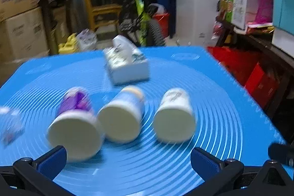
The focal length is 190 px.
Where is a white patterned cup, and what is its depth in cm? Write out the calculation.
Pixel: (175, 118)
Edges: (154, 116), (195, 116)
Size in the image = 195 − 154 = 41 px
Real size ≈ 5.9 cm
Distance = focal length × real size ÷ size in the image = 190 × 5.9 ÷ 41 = 27.3 cm
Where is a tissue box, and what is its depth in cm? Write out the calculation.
Pixel: (127, 65)
Edges: (121, 35), (130, 82)
Size in the image = √((130 − 121)² + (82 − 35)²) = 48 px
Real size ≈ 11.8 cm
Distance = focal length × real size ÷ size in the image = 190 × 11.8 ÷ 48 = 46.7 cm
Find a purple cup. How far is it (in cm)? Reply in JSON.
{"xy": [75, 130], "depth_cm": 24.5}
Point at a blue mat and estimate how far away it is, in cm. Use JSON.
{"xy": [218, 120], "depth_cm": 32.4}
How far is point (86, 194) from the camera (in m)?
0.223
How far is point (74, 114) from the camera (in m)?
0.238
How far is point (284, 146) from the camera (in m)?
0.110
